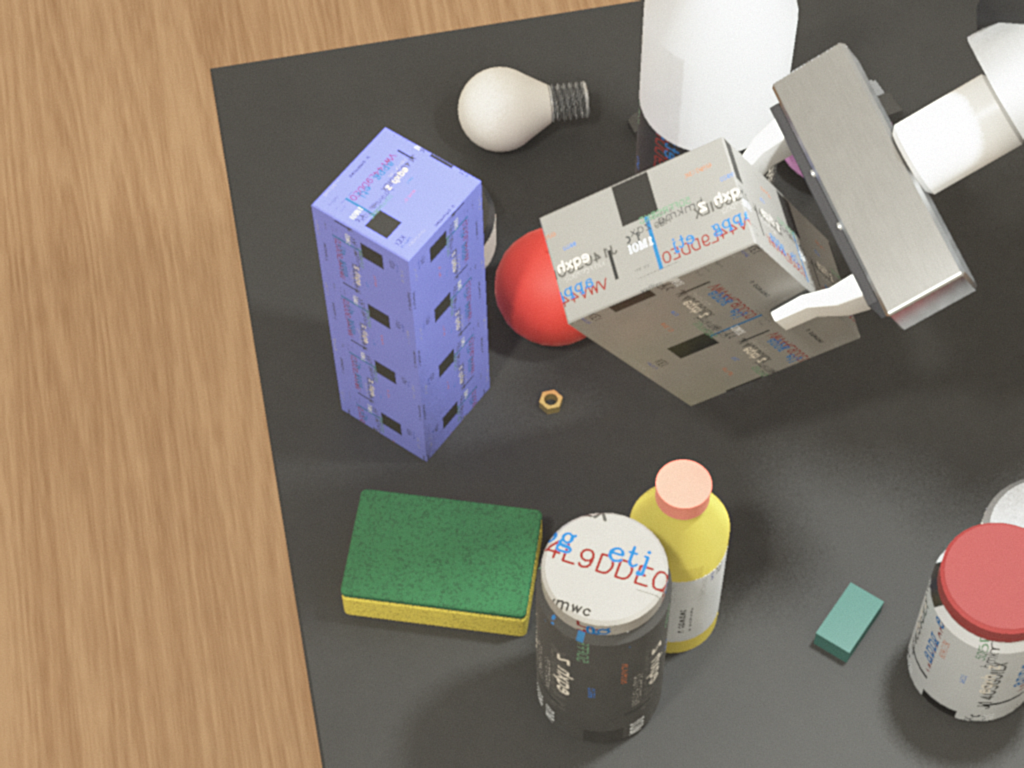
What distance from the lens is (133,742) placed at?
2.07 meters

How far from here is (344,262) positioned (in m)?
1.23

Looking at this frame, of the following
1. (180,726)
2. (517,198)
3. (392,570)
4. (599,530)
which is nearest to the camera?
(599,530)

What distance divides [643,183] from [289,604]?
1.13 m

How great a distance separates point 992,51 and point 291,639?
120.9 cm

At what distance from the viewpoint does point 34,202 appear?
7.925 feet

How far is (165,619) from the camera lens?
84.20 inches

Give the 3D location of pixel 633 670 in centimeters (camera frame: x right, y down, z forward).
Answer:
(6.6, 15.5, 118.4)

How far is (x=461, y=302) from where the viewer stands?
1279 millimetres

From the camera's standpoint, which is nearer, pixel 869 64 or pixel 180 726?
pixel 869 64

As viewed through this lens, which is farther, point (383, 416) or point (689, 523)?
point (383, 416)

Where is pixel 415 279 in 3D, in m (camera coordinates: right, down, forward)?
(-0.053, -0.058, 1.205)

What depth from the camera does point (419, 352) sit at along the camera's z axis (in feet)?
4.14

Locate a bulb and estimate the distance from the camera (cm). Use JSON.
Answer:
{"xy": [515, 107], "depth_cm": 145.4}

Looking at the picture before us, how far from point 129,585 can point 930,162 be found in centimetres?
124.5

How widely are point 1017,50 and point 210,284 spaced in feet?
4.59

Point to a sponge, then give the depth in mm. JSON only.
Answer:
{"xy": [442, 562], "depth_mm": 1294}

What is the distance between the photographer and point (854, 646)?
128.1cm

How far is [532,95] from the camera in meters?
1.46
